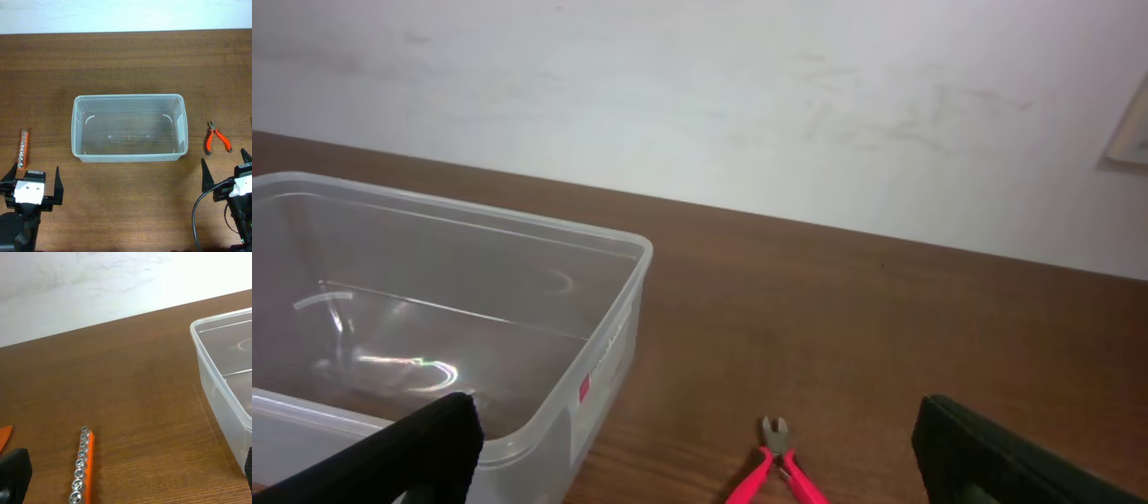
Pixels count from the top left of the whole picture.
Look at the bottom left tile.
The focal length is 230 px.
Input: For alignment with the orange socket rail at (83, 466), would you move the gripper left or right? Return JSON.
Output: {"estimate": "left"}
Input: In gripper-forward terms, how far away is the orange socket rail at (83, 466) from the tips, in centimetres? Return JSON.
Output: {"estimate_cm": 12.4}
